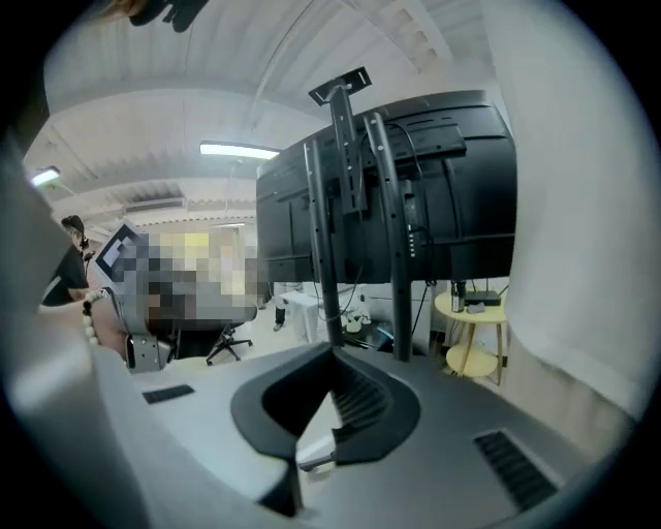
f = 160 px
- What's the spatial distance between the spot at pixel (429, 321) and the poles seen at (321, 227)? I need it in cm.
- 114.9 cm
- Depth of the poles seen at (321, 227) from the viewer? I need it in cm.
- 44.9 cm
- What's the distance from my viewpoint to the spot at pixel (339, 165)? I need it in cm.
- 44.7 cm
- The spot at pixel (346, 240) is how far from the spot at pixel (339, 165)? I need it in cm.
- 24.3 cm
